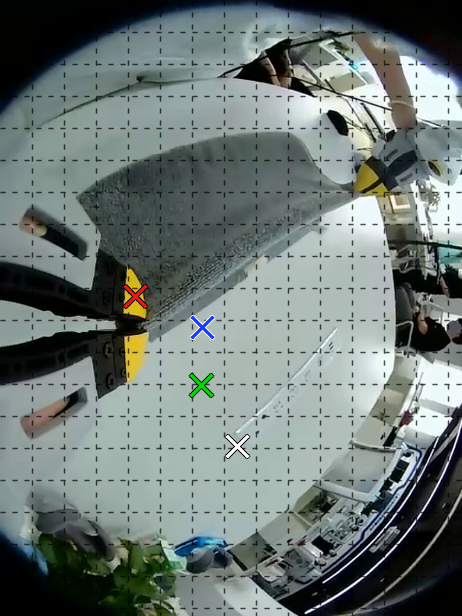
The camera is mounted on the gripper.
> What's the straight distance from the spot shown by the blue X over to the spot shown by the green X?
75 millimetres
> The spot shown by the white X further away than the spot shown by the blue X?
yes
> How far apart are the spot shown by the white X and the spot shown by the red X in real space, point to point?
310 millimetres
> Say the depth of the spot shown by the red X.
93 millimetres
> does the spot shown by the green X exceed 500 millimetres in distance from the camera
no
